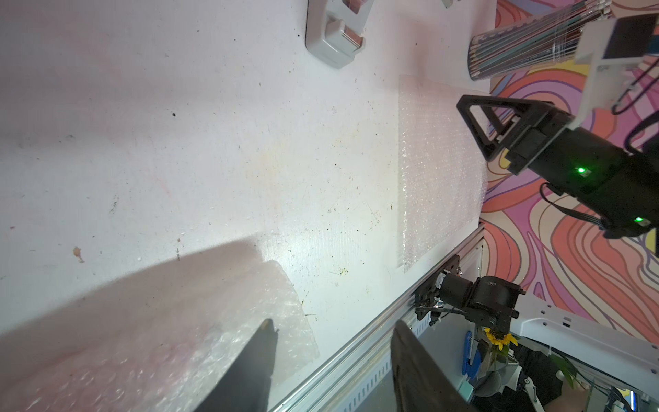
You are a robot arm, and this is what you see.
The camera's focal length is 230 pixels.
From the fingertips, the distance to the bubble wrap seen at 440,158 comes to 17.6 inches.
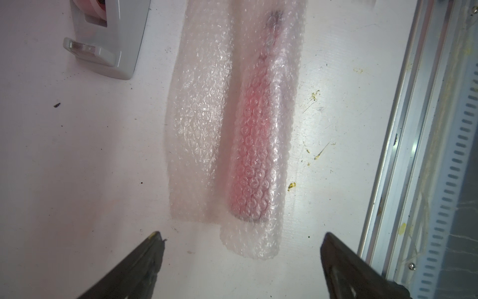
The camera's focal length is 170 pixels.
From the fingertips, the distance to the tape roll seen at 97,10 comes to 9.6 inches.
